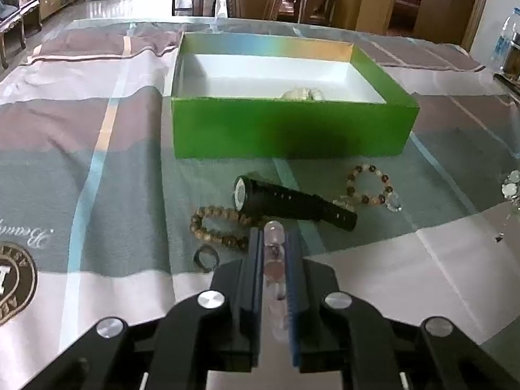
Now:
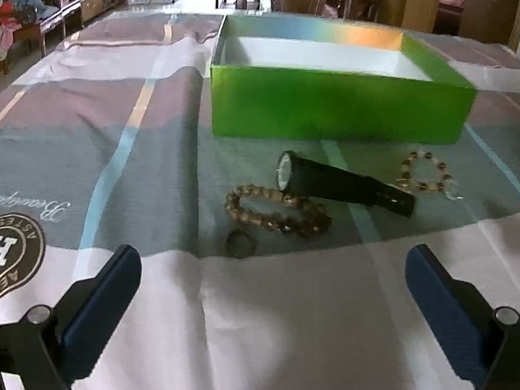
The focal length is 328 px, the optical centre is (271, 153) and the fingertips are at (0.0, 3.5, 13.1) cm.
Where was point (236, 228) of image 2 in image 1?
[201, 245]
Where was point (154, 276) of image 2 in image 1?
[135, 294]
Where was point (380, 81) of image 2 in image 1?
[327, 105]
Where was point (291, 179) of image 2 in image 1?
[246, 201]
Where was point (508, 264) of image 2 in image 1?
[446, 269]
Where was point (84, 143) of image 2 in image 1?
[58, 168]
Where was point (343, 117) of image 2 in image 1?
[294, 137]
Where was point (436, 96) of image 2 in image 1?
[380, 115]
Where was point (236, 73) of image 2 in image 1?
[193, 103]
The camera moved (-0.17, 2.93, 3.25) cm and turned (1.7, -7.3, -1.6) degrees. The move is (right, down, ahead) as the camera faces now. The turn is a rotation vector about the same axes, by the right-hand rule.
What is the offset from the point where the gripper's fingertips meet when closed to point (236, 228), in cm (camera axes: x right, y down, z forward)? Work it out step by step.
Same point in image 1: (201, 245)
Lens distortion: too large to triangulate
Estimated depth ≈ 22.1 cm
Right of the camera ≈ -2.4 cm
Down from the camera ≈ 5.2 cm
From the fingertips = (right, down, depth) - fingertips = (-2.4, 5.2, 22.1) - (0.0, 3.5, 13.1) = (-2.4, 1.7, 9.0) cm
Would the fingertips close on that exact spot? no
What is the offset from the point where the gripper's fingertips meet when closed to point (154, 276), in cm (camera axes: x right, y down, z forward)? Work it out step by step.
Same point in image 1: (135, 294)
Lens distortion: too large to triangulate
Estimated depth ≈ 18.2 cm
Right of the camera ≈ -7.2 cm
Down from the camera ≈ 7.6 cm
From the fingertips = (right, down, depth) - fingertips = (-7.2, 7.6, 18.2) - (0.0, 3.5, 13.1) = (-7.2, 4.1, 5.1) cm
Would the fingertips close on that exact spot? no
